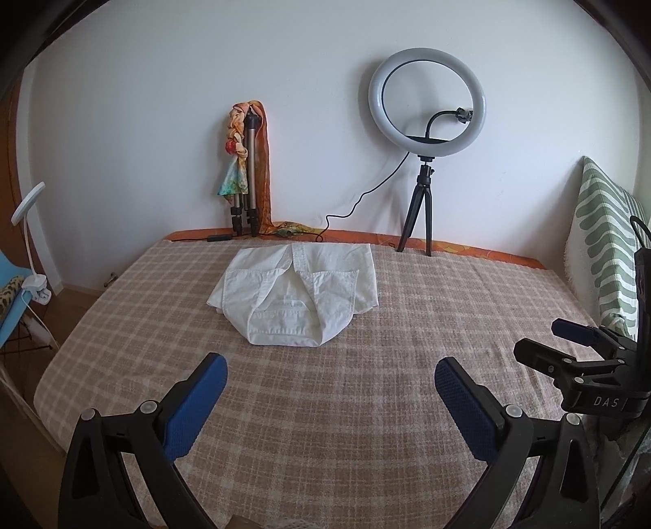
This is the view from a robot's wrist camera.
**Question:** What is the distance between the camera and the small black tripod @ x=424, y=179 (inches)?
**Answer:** Approx. 19.3 in.

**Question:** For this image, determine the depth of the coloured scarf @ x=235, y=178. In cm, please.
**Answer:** Approx. 52.2 cm.

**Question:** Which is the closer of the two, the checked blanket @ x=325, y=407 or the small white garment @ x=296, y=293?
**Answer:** The checked blanket.

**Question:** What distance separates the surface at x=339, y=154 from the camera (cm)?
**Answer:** Approx. 53.5 cm.

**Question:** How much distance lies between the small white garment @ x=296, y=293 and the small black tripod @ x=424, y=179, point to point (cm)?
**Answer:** Approx. 37.4 cm.

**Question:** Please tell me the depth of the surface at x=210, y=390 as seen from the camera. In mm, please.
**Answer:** Approx. 84 mm.

